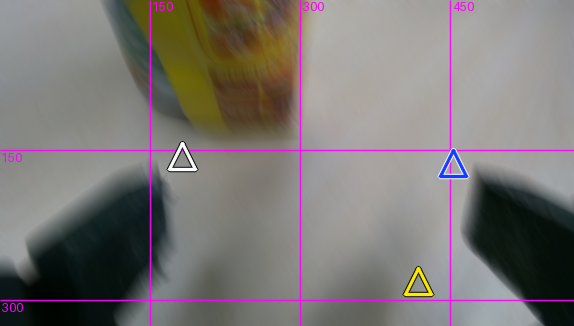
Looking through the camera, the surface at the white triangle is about 0.142 m away.
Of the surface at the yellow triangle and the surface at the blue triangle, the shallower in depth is the surface at the yellow triangle.
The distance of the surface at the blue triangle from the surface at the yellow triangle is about 0.062 m.
